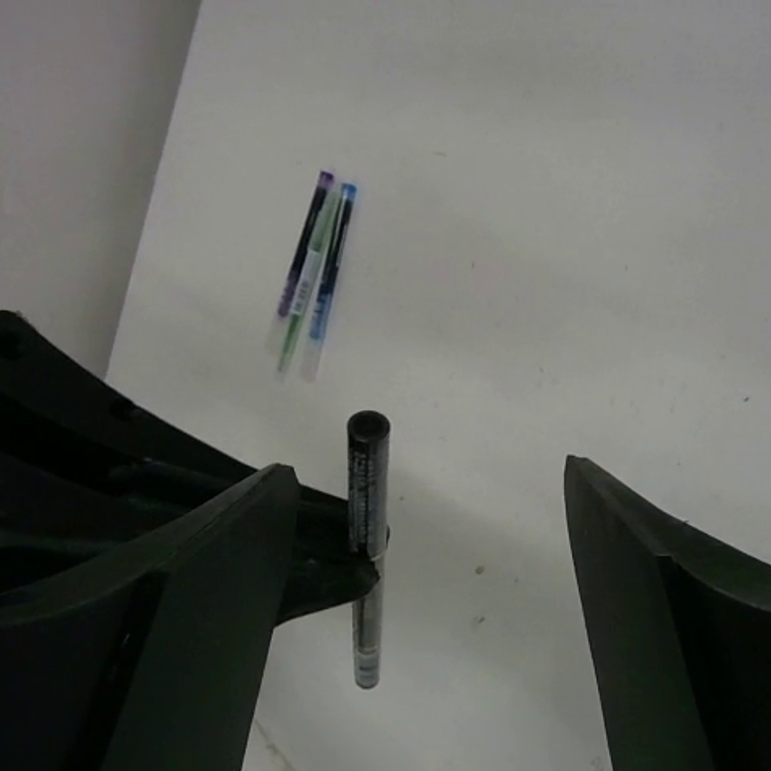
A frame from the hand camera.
Along the tool's pointing axis, how far past the tip is the green pen at (322, 235) in mm? Tell me briefly.

About 302 mm along the axis.

Work out how far left or right the green pen at (322, 235) is from the claw. Use mm. Tell me briefly.

Should be 87 mm left.

Left or right: where is the slim pen at (369, 427) relative to the jaws? Tell me briefly.

Left!

